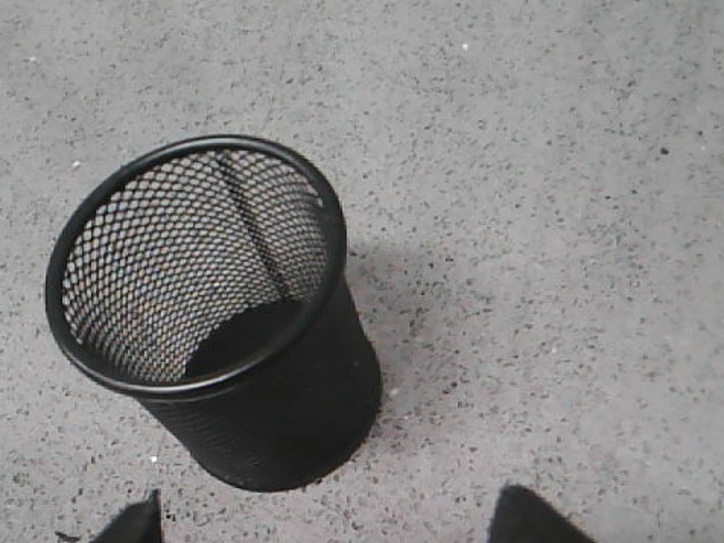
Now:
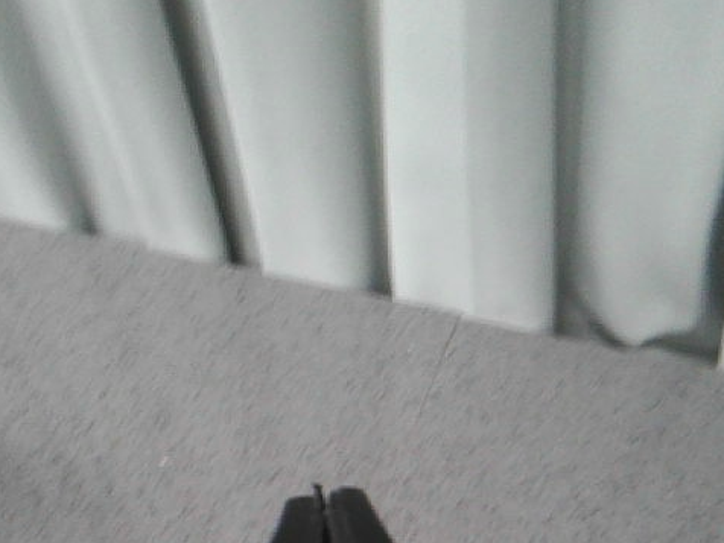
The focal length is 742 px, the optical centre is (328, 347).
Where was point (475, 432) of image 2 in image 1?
out of view
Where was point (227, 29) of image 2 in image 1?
out of view
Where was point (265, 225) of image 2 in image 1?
out of view
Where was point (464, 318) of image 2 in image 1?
out of view
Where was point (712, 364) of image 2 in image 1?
out of view
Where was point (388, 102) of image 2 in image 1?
out of view
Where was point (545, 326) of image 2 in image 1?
out of view
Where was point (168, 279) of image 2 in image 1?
out of view
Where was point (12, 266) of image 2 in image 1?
out of view
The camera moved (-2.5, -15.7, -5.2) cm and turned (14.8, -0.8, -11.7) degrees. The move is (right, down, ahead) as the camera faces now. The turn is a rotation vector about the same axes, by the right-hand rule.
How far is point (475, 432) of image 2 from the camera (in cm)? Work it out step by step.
Match in image 1: out of view, so can't triangulate
Depth by eye ≈ 50.3 cm
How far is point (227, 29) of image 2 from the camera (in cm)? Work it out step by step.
Match in image 1: out of view, so can't triangulate
Depth by eye ≈ 48.4 cm
